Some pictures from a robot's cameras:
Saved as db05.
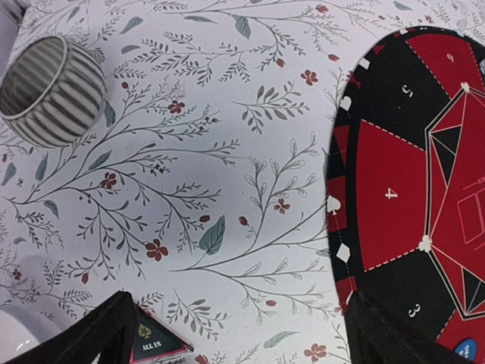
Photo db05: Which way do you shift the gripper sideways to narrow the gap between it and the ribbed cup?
left

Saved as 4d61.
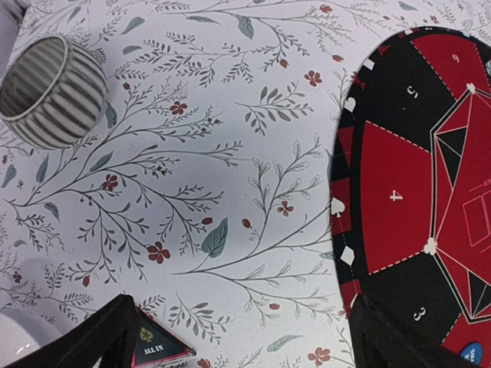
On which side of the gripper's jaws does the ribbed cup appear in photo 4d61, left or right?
left

